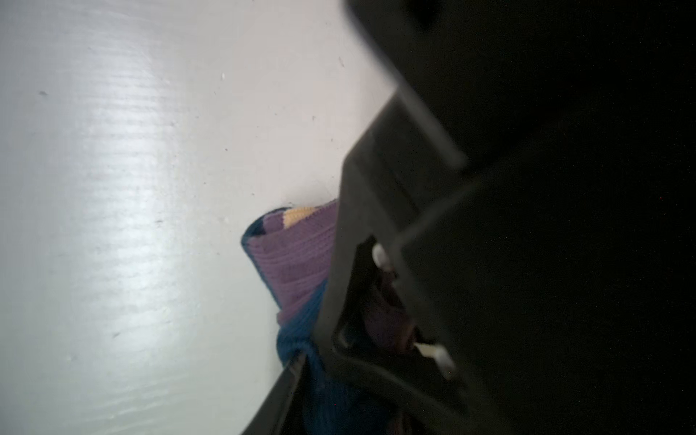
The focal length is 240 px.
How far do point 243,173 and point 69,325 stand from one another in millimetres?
80

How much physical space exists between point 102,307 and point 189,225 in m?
0.040

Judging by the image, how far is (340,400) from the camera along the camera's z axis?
0.256 ft

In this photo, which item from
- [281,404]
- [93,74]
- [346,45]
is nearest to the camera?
[281,404]

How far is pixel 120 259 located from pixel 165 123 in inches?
2.03

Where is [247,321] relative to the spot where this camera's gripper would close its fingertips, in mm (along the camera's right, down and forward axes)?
(-47, -5, 14)

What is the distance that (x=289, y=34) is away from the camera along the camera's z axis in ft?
0.358

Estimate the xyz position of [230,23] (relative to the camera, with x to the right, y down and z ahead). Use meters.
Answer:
(-0.052, -0.073, 0.101)

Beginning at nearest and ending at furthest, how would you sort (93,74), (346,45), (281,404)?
(281,404)
(93,74)
(346,45)

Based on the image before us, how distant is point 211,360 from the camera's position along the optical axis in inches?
4.11

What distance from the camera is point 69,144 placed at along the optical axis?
3.42 inches

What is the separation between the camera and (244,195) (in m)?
0.106

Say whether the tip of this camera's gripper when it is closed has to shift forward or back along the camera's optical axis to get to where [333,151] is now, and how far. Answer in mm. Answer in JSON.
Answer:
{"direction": "forward", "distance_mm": 24}

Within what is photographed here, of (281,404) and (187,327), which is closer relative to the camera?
(281,404)

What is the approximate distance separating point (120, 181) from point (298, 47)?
8.8 cm

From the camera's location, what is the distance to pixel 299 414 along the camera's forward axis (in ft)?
0.252

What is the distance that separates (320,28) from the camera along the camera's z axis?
0.113 meters

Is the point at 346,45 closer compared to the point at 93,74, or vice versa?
the point at 93,74

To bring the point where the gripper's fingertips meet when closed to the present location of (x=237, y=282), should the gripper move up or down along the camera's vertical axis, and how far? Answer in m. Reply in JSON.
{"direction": "up", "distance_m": 0.022}

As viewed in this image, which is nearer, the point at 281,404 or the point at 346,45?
the point at 281,404

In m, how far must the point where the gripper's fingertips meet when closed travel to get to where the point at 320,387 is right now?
0.018

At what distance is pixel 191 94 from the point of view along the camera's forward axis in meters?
0.098

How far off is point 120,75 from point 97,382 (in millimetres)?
108

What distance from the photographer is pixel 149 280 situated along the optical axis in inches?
3.79

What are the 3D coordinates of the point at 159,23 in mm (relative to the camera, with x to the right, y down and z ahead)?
(-76, -68, 94)

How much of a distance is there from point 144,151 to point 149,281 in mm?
48

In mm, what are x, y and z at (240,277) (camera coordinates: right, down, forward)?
(-51, 27, 107)
